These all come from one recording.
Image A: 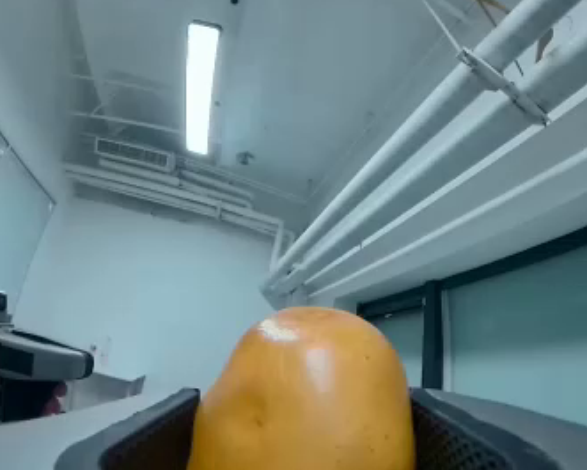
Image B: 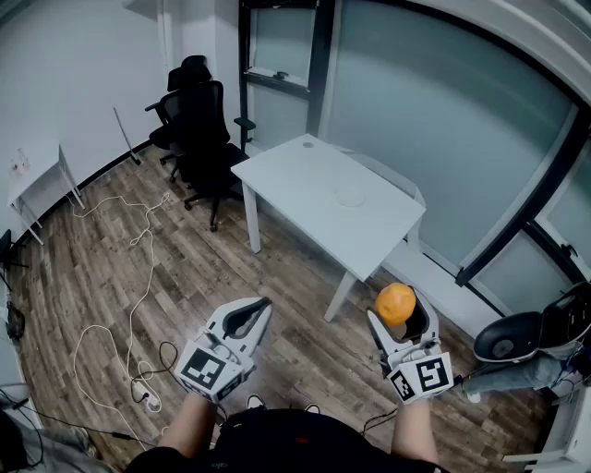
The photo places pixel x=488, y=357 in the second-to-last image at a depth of 3.8 feet.
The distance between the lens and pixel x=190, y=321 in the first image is 9.9 feet.
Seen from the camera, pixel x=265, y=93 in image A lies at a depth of 7.8 feet.
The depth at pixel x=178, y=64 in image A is 7.2 feet.
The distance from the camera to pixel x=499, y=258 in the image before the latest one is 4.0 feet.
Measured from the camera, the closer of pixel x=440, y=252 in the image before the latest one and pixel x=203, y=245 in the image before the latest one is pixel x=440, y=252 in the image before the latest one.
